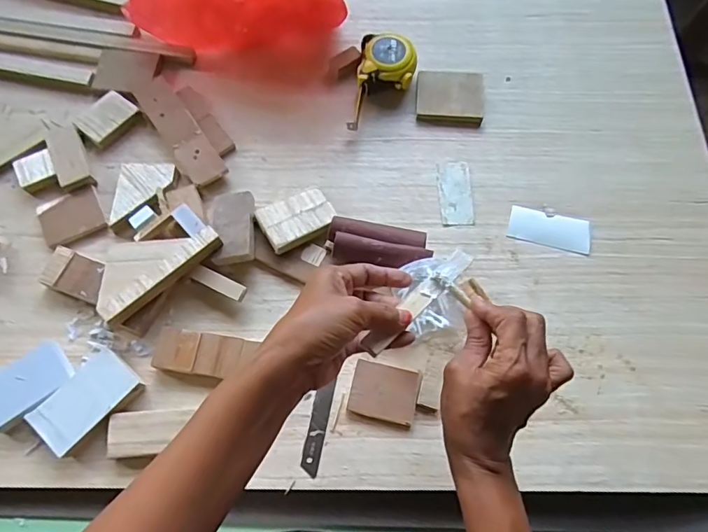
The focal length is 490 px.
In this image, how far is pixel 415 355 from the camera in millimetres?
497

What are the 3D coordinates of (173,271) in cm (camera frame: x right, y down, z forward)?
(-18.2, 0.5, 49.3)

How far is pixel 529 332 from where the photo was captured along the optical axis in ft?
1.132

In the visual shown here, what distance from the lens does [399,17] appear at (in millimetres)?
659

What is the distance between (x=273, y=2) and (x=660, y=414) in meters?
0.590

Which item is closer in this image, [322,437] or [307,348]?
[307,348]

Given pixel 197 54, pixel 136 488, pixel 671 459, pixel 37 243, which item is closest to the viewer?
pixel 136 488

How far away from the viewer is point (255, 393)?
0.302m

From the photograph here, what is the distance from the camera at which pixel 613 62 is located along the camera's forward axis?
0.621m

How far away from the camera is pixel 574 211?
0.552m

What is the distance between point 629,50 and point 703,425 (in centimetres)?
45.3

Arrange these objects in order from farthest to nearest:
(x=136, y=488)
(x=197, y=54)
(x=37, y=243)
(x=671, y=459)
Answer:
(x=197, y=54) > (x=37, y=243) > (x=671, y=459) > (x=136, y=488)

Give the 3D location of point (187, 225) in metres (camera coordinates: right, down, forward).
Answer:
(-0.172, -0.042, 0.509)

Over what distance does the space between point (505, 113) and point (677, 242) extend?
242 mm

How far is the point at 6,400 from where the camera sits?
0.463m

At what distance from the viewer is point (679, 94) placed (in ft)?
1.950

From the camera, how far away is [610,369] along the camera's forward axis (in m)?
0.492

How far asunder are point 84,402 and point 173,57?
0.430 metres

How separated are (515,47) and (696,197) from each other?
0.937ft

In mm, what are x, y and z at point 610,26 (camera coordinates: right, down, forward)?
(335, -312, 641)

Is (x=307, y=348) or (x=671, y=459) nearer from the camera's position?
(x=307, y=348)

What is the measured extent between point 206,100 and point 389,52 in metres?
0.231
